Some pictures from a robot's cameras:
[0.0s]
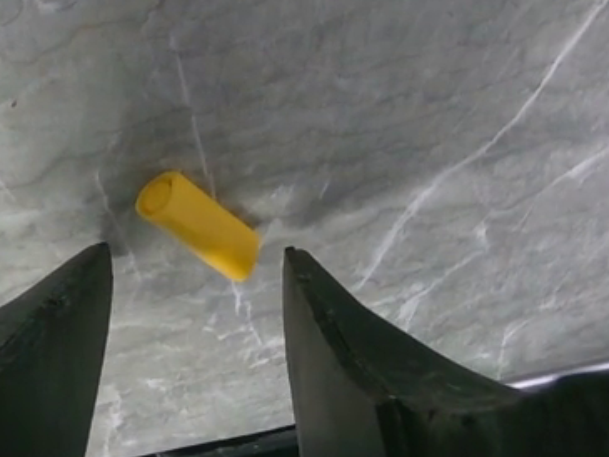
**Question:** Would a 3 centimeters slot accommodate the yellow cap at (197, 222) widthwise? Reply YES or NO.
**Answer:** YES

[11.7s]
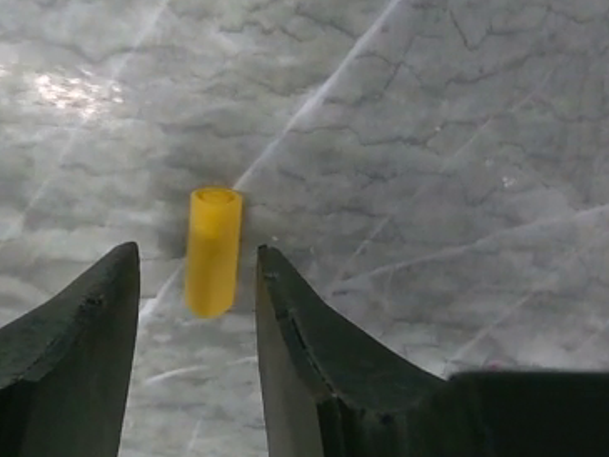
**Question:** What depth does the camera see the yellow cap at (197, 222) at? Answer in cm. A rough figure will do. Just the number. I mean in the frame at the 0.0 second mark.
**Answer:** 14

